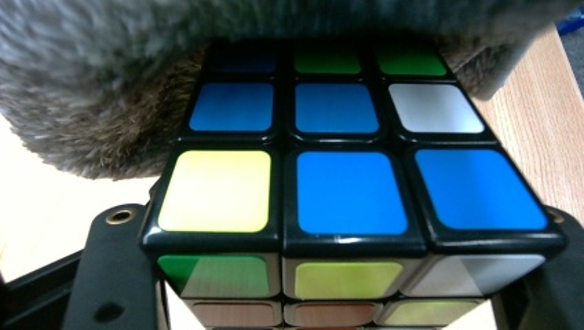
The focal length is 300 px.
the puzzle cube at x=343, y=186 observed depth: 2 in
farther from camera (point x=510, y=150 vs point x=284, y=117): point x=510, y=150
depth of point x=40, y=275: 3 in
